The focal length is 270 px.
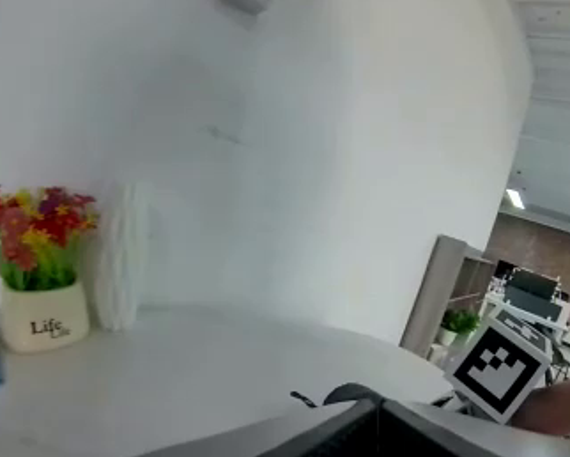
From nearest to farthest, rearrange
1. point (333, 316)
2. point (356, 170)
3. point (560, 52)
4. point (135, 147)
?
point (135, 147) < point (356, 170) < point (333, 316) < point (560, 52)

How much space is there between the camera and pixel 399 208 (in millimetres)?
822

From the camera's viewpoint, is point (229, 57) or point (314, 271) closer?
point (229, 57)

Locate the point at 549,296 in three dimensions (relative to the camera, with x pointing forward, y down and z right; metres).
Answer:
(2.196, 0.781, 3.258)

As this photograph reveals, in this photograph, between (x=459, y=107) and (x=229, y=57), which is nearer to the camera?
(x=229, y=57)

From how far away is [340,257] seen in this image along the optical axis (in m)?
0.73

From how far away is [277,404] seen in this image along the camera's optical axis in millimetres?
303

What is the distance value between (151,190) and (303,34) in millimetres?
405

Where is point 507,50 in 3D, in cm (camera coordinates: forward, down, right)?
(101.3, -104.7, 109.3)

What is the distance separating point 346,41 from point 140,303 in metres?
0.67

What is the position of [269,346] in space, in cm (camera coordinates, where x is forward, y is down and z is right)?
(44.1, 19.8, -3.3)

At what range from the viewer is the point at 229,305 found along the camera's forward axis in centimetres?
56.0

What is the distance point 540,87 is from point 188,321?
2767mm

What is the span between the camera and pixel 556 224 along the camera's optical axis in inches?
125.82

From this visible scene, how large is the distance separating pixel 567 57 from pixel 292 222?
223.9 cm

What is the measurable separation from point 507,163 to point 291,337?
6.076 feet

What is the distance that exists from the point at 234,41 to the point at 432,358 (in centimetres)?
130.3

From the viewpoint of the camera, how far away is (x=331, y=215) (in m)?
0.67

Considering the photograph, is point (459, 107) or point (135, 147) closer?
point (135, 147)

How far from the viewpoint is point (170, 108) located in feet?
1.41

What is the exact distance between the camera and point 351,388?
0.28 metres

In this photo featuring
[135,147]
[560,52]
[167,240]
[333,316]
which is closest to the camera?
[135,147]

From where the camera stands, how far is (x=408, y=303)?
1044mm
